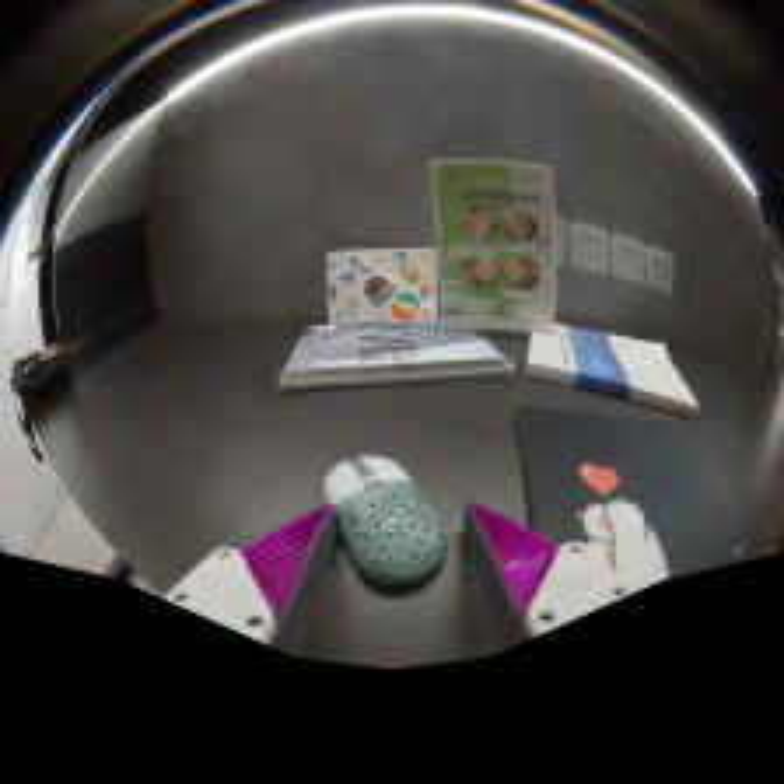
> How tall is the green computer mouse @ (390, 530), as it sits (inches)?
The green computer mouse @ (390, 530) rises 1.7 inches from the work surface.
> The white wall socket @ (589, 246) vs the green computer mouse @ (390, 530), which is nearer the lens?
Between the white wall socket @ (589, 246) and the green computer mouse @ (390, 530), the lens is nearest to the green computer mouse.
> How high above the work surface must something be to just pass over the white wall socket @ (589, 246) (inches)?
The top of the white wall socket @ (589, 246) is 9.1 inches above the work surface.
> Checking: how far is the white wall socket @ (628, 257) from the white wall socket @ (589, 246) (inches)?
Between the white wall socket @ (628, 257) and the white wall socket @ (589, 246), the distance is 4.0 inches.
